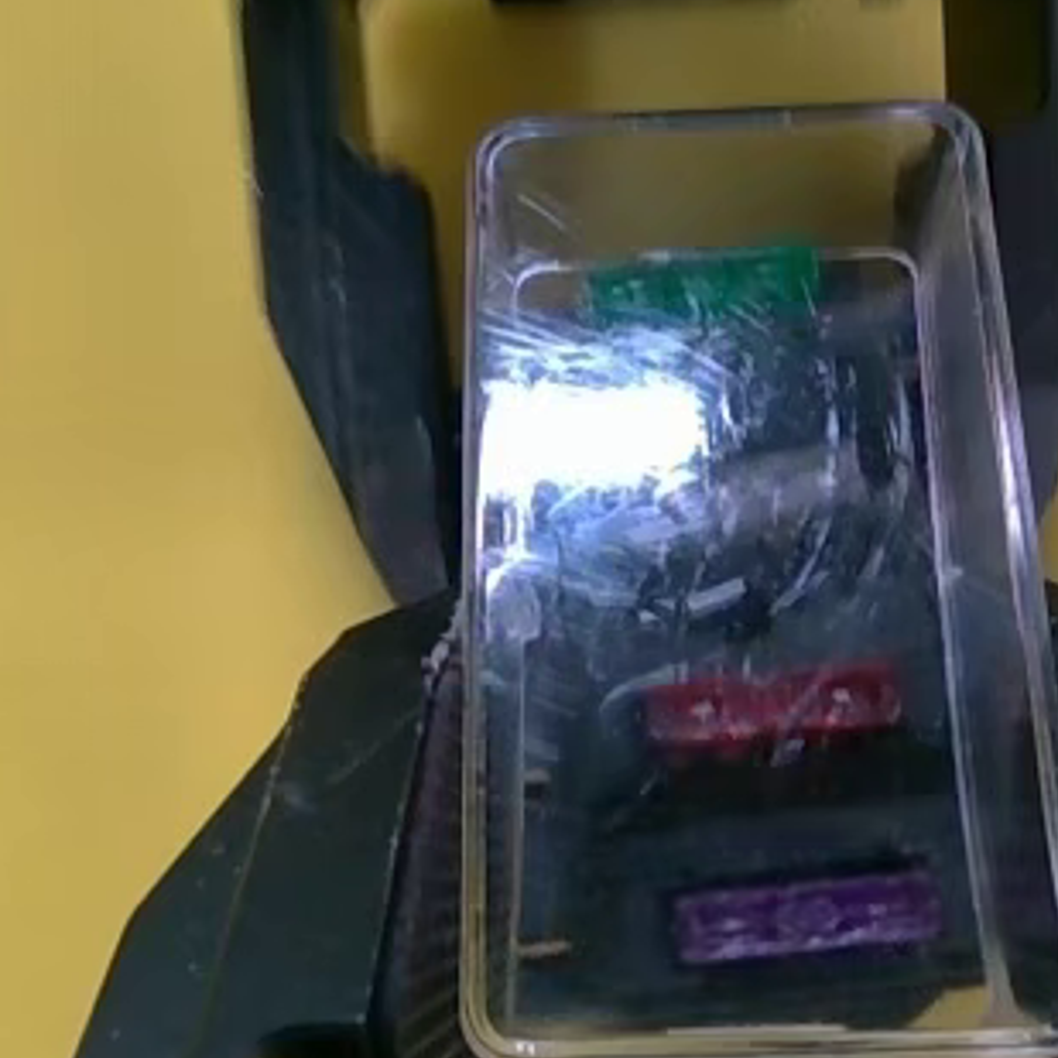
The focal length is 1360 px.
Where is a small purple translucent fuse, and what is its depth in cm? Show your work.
Pixel: (861, 912)
Edges: (677, 930), (940, 906)
Apparent size = √((940 − 677)² + (930 − 906)²) = 264 px
Actual size ≈ 1.7 cm
Distance from the camera = focal length × actual size / apparent size = 1360 × 1.7 / 264 = 8.8 cm
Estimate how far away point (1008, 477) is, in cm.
9.2
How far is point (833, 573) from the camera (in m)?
0.094
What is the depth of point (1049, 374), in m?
0.123
